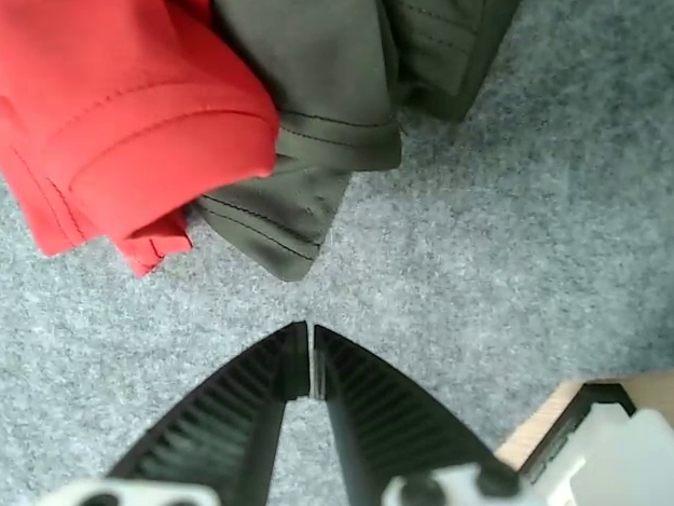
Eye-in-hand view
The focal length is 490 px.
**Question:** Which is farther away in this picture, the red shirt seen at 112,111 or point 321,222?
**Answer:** Point 321,222.

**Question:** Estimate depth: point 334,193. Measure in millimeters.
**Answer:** Approximately 176mm.

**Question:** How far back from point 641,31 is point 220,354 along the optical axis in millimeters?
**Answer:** Approximately 62mm.

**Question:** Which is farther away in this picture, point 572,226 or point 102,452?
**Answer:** Point 102,452.

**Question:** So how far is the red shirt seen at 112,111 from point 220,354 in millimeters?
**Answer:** Approximately 131mm.

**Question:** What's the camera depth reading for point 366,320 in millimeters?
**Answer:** Approximately 195mm.

